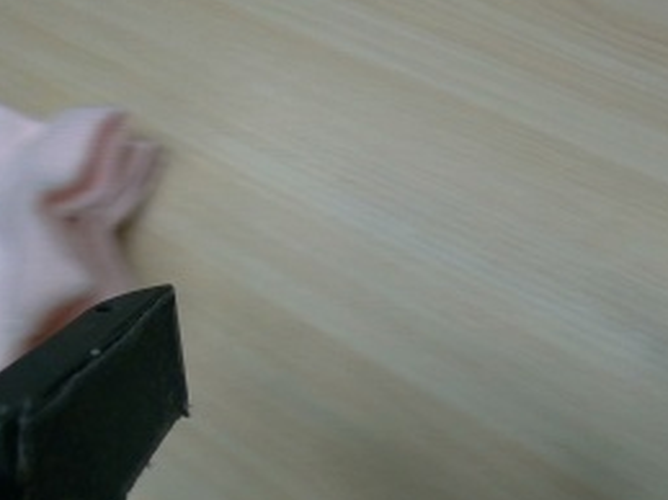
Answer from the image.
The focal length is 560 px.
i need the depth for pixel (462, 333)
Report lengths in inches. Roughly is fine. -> 5 in
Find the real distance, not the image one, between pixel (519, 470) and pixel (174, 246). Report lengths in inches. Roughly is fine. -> 4 in
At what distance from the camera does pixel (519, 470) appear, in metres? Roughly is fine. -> 0.12 m
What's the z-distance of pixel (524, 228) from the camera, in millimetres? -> 143 mm
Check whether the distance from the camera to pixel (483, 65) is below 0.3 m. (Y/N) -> Y
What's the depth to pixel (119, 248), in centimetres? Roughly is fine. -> 16 cm
